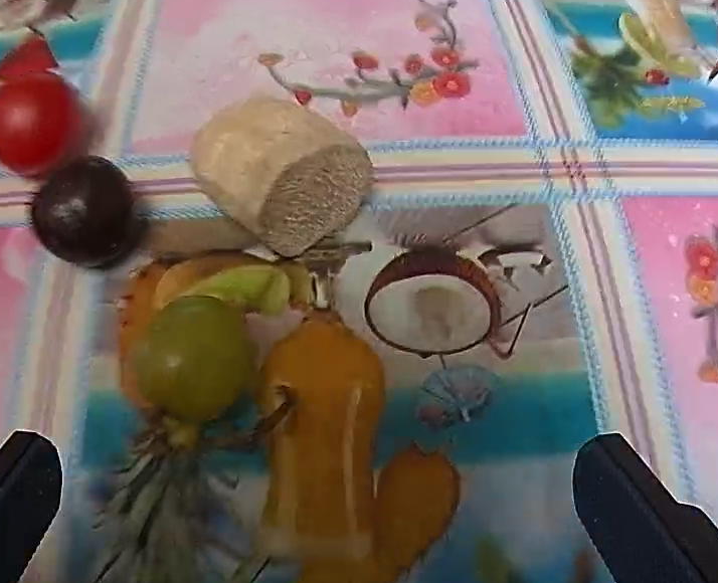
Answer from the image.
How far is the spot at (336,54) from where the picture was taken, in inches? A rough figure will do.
About 8 in from the camera.

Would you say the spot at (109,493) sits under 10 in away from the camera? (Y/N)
Y

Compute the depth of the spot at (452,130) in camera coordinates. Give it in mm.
About 180 mm.

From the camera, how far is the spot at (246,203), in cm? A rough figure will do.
Approximately 14 cm.

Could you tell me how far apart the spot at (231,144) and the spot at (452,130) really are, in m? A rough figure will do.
About 0.07 m, straight-line.

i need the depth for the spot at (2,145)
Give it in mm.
The camera is 153 mm from the spot at (2,145).

